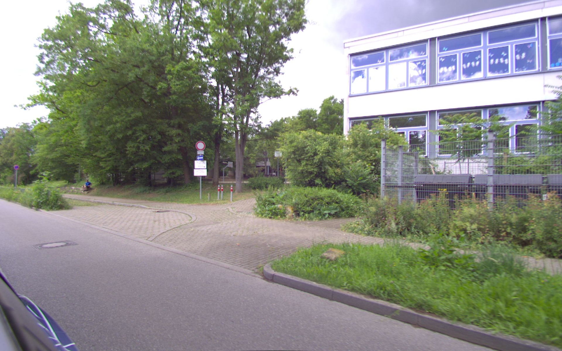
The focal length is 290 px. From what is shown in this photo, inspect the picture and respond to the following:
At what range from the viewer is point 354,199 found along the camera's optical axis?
11.1 metres

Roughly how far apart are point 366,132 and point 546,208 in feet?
27.6

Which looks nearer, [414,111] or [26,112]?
[414,111]

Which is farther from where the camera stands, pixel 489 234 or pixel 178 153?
pixel 178 153

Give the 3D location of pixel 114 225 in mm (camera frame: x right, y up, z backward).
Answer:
(-5764, -1750, -10364)

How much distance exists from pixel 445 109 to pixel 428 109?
79cm

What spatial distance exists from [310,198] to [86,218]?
9.61m

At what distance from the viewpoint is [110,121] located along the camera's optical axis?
23.5 meters

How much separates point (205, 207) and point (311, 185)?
6503mm

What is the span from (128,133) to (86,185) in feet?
48.6

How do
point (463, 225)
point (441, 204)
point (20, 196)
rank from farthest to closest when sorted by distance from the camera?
point (20, 196)
point (441, 204)
point (463, 225)

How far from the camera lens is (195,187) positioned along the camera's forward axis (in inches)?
961

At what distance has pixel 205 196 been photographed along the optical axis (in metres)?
21.6

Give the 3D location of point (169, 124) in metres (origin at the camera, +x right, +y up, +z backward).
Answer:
(-9.44, 4.28, -25.67)

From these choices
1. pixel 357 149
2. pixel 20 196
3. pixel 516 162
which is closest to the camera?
pixel 516 162

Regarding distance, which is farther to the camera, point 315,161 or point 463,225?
point 315,161

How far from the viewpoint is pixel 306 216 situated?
9.76m

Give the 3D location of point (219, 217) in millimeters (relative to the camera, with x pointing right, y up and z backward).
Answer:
(-2311, -1696, -11757)

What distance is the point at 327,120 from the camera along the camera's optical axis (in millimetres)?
38420

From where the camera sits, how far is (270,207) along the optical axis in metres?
11.3

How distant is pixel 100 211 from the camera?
50.4 ft

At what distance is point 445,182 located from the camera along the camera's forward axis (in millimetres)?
7297

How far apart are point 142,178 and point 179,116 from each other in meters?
9.40
